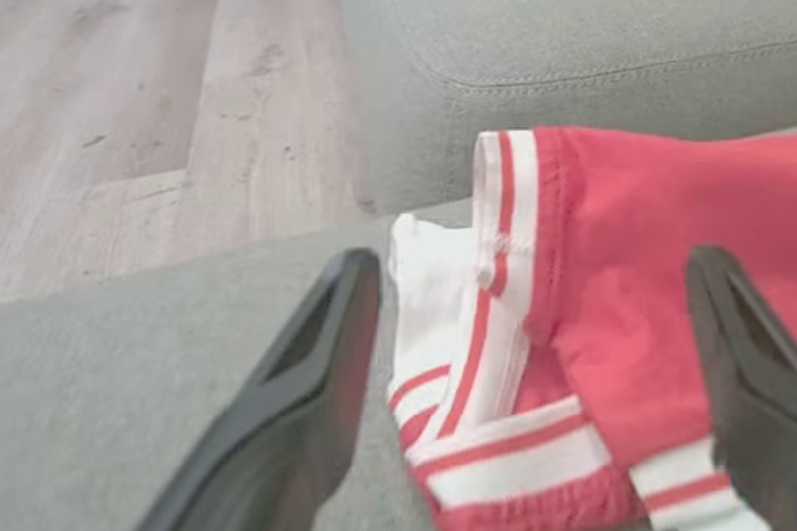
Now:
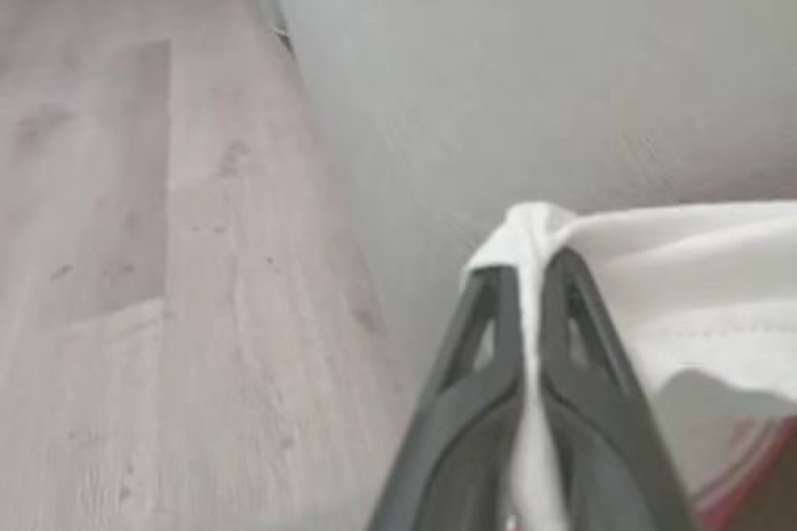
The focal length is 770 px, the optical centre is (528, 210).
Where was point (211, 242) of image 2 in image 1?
[235, 128]
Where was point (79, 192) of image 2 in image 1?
[121, 75]
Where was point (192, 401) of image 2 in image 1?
[197, 257]
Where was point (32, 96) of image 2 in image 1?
out of view
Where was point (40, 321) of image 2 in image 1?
[70, 179]
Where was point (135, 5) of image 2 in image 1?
out of view
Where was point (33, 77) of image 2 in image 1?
out of view
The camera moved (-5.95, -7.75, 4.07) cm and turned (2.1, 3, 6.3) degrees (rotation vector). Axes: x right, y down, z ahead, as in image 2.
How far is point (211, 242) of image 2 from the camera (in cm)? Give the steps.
In image 1: (235, 128)
Lens distortion: small
Without the rotation = (235, 128) rotated by (-2.1, -3, -6.3) degrees = (183, 190)
Shift in y = 190 - 242 = -52 px
Pixels from centre = 190 - 210 = -20 px
Depth = (focal length × move down - pixels from centre × move ahead) / shift = (770 × (-7.75) - (-20) × 4.07) / (-52) = (-5967.5 - (-81.4)) / (-52) = -5886.1 / (-52) = 113.2 cm
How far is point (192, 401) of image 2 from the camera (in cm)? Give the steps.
In image 1: (197, 257)
Lens distortion: small
Without the rotation = (197, 257) rotated by (-2.1, -3, -6.3) degrees = (156, 326)
Shift in y = 326 - 401 = -75 px
Pixels from centre = 326 - 210 = 116 px
Depth = (focal length × move down - pixels from centre × move ahead) / shift = (770 × (-7.75) - 116 × 4.07) / (-75) = (-5967.5 - 472.12) / (-75) = -6439.62 / (-75) = 85.9 cm
